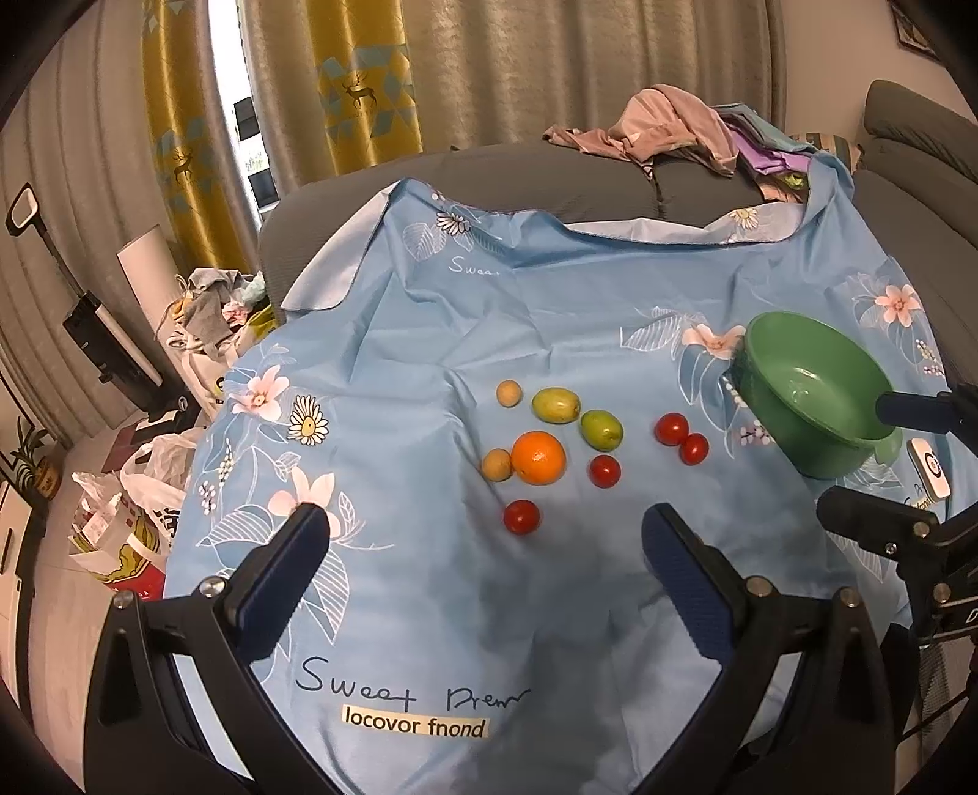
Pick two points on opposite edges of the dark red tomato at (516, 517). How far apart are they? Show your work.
Real size: about 2.8 cm
Endpoints: (503, 517), (540, 517)
Apparent size = 540 - 503 = 37 px
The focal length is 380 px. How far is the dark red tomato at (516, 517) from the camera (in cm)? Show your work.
Depth = focal length * real size / apparent size = 380 * 2.8 / 37 = 28.8 cm
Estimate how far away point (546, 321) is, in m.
0.47
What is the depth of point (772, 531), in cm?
21.4
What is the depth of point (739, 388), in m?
0.32
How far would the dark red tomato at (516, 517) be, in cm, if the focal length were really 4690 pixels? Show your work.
Depth = focal length * real size / apparent size = 4690 * 2.8 / 37 = 354.9 cm
